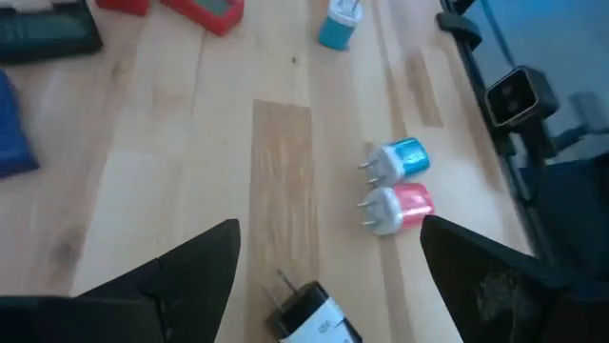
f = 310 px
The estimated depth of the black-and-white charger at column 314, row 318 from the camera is 15.0 centimetres.
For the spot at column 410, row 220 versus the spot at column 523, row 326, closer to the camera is the spot at column 523, row 326.
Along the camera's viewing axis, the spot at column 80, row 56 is 21.0 centimetres out.
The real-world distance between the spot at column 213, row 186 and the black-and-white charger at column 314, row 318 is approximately 10.2 centimetres.
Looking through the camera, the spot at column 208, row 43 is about 24.8 centimetres away.
